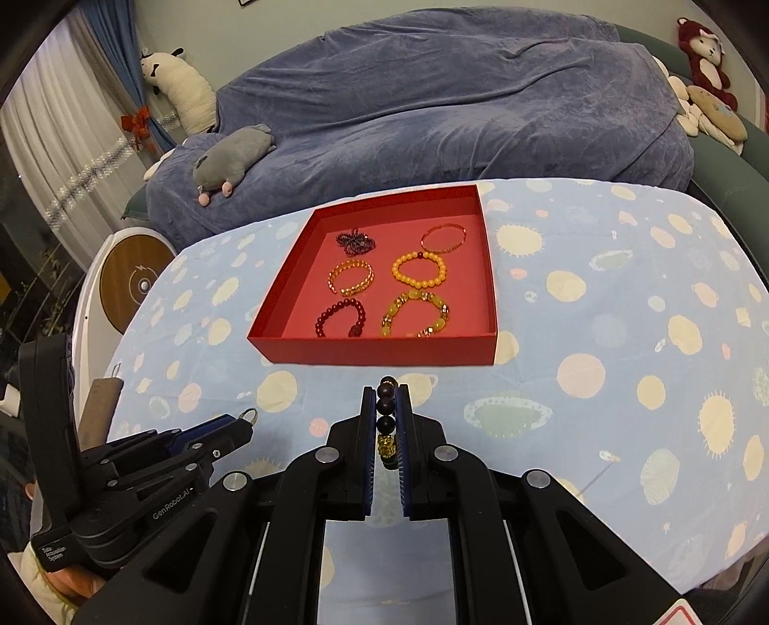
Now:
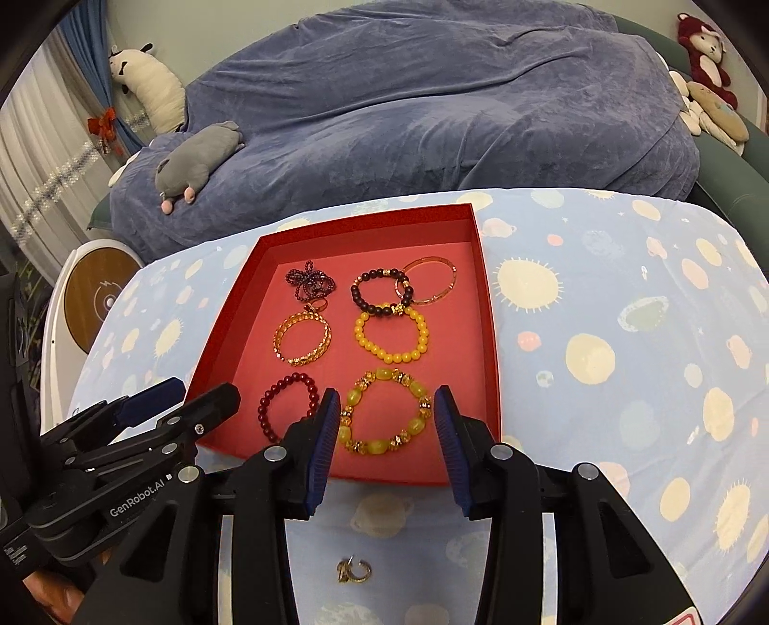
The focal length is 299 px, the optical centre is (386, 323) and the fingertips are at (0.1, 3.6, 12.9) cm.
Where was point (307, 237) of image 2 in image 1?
[353, 210]
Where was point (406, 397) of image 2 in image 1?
[431, 308]
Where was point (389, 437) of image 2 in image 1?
[419, 331]
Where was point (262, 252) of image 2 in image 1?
[315, 221]
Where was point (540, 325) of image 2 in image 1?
[527, 264]
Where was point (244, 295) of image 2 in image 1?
[302, 252]
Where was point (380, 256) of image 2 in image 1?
[409, 224]
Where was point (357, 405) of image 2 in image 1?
[395, 315]
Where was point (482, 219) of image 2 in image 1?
[486, 200]
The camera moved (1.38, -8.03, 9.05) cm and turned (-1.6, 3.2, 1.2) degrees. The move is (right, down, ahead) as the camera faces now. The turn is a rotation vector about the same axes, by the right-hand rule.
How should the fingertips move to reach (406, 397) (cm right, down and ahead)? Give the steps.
Match in image 1: (431, 308)
Lens distortion: small
Without the rotation = (431, 308) rotated by (1.6, -3.2, -1.2) degrees = (414, 299)
Shift in y = 299 − 397 = -98 px
Pixels from centre = 299 − 323 = -24 px
Depth = (focal length × move down − pixels from centre × move ahead) / shift = (299 × (-8.03) − (-24) × 9.05) / (-98) = (-2400.97 − (-217.2)) / (-98) = -2183.77 / (-98) = 22.3 cm
Right of the camera ≈ 1.6 cm
Down from the camera ≈ 5.7 cm
From the fingertips = (right, down, depth) − fingertips = (1.6, 5.7, 22.3) − (0.1, 3.6, 12.9) = (1.5, 2.1, 9.4) cm
Between the fingers? no
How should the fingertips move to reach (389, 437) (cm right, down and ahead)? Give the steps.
Match in image 1: (419, 331)
Lens distortion: small
Without the rotation = (419, 331) rotated by (1.6, -3.2, -1.2) degrees = (402, 322)
Shift in y = 322 − 437 = -115 px
Pixels from centre = 322 − 323 = -1 px
Depth = (focal length × move down − pixels from centre × move ahead) / shift = (299 × (-8.03) − (-1) × 9.05) / (-115) = (-2400.97 − (-9.05)) / (-115) = -2391.92 / (-115) = 20.8 cm
Right of the camera ≈ 0.2 cm
Down from the camera ≈ 8.4 cm
From the fingertips = (right, down, depth) − fingertips = (0.2, 8.4, 20.8) − (0.1, 3.6, 12.9) = (0.1, 4.8, 7.9) cm
Between the fingers? no
